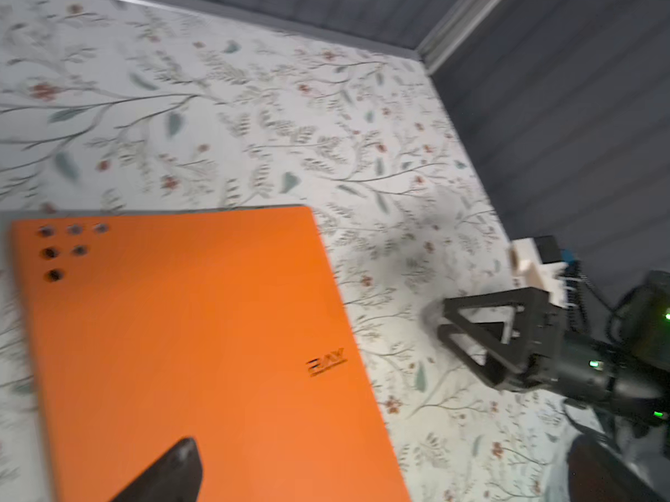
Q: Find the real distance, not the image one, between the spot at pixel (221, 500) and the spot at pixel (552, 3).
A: 744 millimetres
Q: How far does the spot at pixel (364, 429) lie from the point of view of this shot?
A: 353 millimetres
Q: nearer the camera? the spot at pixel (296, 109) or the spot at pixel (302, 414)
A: the spot at pixel (302, 414)
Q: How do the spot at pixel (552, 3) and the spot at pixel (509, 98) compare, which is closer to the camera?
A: the spot at pixel (552, 3)
